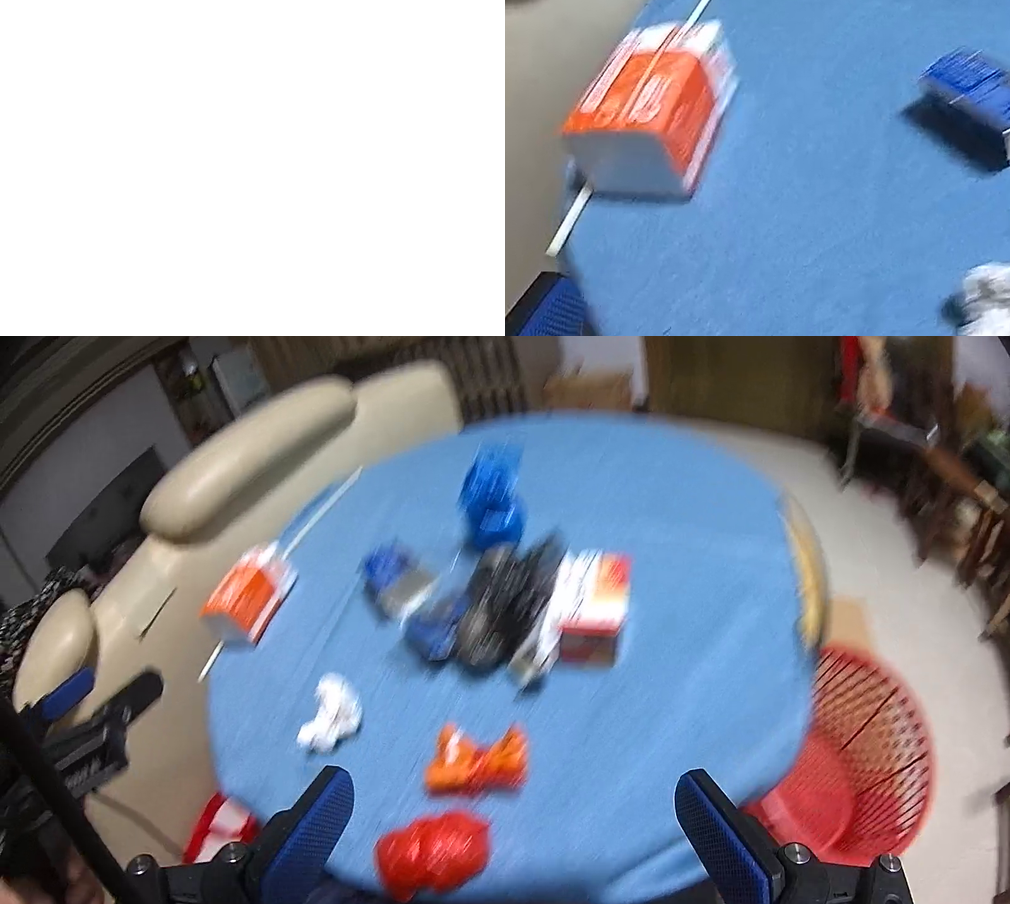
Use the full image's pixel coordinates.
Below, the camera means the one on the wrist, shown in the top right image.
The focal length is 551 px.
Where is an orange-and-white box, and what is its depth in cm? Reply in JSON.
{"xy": [658, 115], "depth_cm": 34.8}
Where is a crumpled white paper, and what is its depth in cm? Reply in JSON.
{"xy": [999, 321], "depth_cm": 25.4}
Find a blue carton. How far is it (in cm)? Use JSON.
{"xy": [985, 101], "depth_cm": 35.5}
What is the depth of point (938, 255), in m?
0.317
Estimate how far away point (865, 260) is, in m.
0.323
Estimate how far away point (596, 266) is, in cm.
35.1
